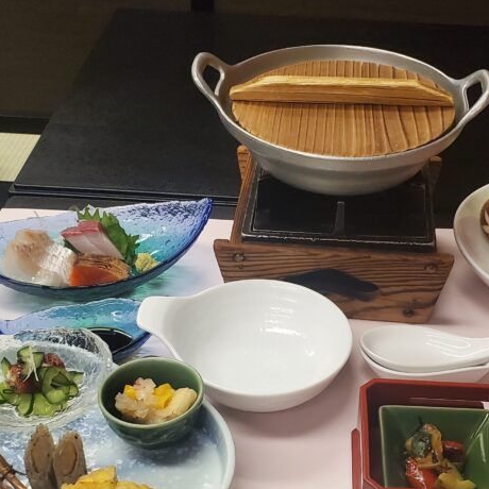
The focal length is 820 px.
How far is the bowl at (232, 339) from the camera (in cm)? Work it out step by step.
Edges: (137, 324), (349, 324)
Actual size: about 14.2 cm
Size in the image = 349 - 137 = 212 px
Distance from the camera = focal length * actual size / size in the image = 820 * 14.2 / 212 = 54.9 cm
